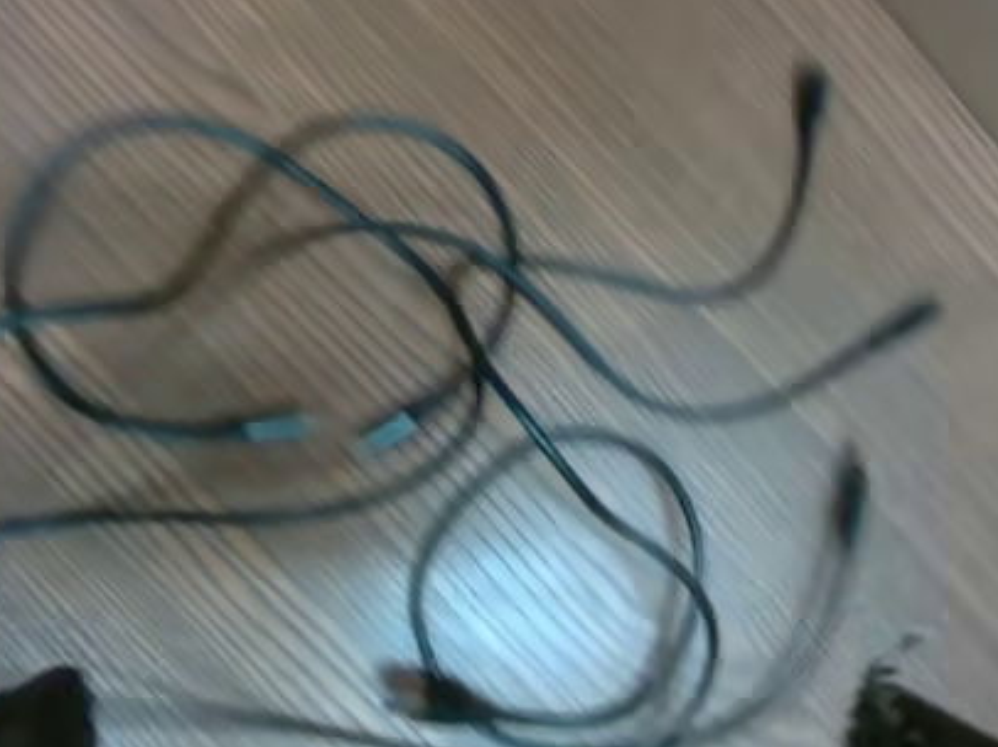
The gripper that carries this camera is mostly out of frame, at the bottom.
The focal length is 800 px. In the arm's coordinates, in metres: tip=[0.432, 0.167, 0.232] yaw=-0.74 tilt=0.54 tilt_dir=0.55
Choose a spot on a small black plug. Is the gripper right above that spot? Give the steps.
Small black plug: at (431, 699)
Going straight down, the gripper lands at: (379, 550)
Error right in the image ≈ 0.023 m
Error up in the image ≈ -0.061 m
Image right, in the arm's axes = (cos(yaw), sin(yaw)) = (cos(-0.74), sin(-0.74)) = (0.738, -0.674)
Image up, in the arm's axes = (-sin(yaw), cos(yaw)) = (0.674, 0.738)
Move = error right × image right + error up × image up = 0.023 × (0.738, -0.674) + (-0.061) × (0.674, 0.738) = (-0.024, -0.061) m
Goal = tip + move = (0.432, 0.167) + (-0.024, -0.061) = (0.408, 0.106) m
Distance to move = √((-0.024)² + (-0.061)²) = 0.066 m
Lined up (within 0.02 m)? 0.066 ≥ 0.02, so no
